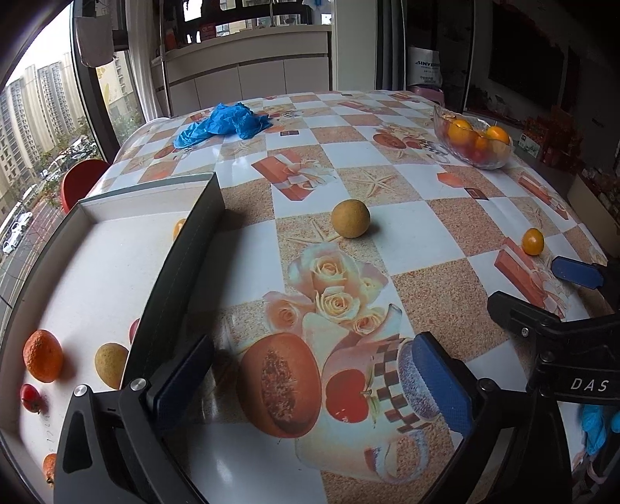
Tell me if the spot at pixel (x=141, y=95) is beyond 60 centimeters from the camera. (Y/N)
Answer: Y.
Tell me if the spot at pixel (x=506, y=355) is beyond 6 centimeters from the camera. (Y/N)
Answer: Y.
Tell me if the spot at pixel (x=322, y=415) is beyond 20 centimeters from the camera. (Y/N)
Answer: N.
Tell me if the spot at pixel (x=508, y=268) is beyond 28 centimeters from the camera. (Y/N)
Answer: N.
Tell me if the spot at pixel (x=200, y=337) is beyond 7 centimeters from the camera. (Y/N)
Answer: Y.
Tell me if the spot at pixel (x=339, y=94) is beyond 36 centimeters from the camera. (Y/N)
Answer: Y.
